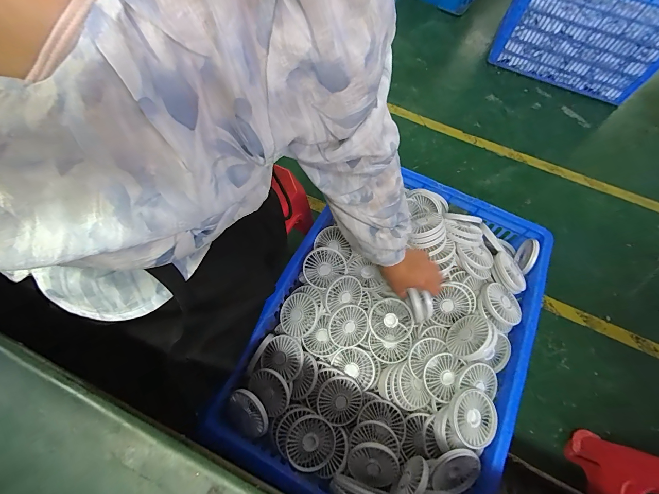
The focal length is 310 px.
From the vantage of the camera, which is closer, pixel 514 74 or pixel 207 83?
pixel 207 83

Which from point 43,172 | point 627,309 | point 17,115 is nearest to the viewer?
point 17,115

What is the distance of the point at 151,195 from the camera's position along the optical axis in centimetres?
19.9

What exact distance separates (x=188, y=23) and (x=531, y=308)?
696 mm

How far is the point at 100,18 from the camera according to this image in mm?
130

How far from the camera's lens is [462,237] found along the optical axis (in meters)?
0.647

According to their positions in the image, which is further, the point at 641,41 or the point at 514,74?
the point at 514,74

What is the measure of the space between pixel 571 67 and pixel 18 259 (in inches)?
76.26

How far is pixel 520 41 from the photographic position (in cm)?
136.6

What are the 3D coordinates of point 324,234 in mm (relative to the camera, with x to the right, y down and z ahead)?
(-10, -27, 653)

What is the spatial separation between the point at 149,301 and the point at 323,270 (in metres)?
0.350

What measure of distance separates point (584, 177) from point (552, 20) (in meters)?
0.668

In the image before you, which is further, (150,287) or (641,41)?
(641,41)

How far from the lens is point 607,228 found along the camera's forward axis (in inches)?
44.80

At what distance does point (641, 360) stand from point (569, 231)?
1.494 feet

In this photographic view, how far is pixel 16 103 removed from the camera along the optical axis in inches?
5.49

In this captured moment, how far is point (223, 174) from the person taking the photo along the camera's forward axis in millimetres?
213

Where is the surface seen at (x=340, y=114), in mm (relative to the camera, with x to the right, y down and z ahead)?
(8, -90, 209)

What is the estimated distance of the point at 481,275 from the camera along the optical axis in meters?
0.639

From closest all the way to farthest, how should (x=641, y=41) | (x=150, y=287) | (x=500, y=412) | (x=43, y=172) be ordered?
(x=43, y=172) < (x=150, y=287) < (x=500, y=412) < (x=641, y=41)

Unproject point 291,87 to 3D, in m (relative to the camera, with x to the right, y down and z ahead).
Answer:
(-0.023, -0.095, 0.182)

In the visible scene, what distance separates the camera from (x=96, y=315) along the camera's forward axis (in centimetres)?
30.5

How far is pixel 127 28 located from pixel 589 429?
120.9 centimetres
